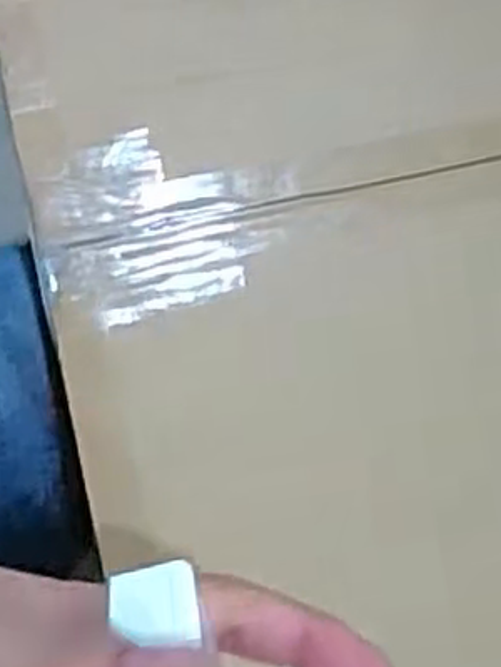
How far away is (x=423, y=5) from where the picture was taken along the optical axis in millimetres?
545

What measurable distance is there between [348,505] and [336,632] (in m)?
0.200

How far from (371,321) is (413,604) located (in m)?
0.122

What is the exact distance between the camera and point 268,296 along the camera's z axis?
48.8 cm

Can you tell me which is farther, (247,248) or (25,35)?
(25,35)

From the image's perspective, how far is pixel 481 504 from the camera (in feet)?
1.648

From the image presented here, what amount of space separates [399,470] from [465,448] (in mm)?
31

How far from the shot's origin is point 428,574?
0.499 metres

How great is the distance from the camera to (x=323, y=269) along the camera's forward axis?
1.612 feet

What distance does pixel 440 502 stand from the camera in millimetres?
502

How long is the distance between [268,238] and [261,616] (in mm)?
222

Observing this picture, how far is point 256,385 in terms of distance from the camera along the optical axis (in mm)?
490

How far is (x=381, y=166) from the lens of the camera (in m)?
0.507

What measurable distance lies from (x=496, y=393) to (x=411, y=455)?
0.048 m

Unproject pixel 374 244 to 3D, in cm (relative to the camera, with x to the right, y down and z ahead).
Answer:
(5.6, -4.0, 49.5)

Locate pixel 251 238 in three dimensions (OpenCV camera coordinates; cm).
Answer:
(0.0, -4.3, 48.9)

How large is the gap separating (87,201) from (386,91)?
0.506ft

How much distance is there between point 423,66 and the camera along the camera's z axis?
52.8cm

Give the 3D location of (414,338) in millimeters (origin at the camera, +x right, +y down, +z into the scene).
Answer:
(74, 2, 499)
